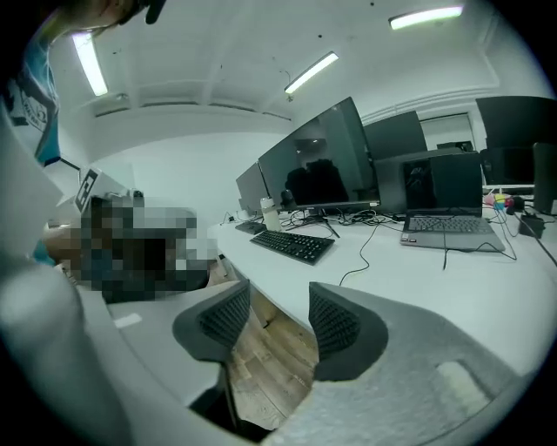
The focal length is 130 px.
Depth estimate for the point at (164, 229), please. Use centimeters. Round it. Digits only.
10

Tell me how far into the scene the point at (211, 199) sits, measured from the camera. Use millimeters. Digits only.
2231

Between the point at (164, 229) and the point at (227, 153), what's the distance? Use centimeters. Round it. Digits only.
282

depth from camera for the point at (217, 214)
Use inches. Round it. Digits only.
90

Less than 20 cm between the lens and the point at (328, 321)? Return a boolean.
True

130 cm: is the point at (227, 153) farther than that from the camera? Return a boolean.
True

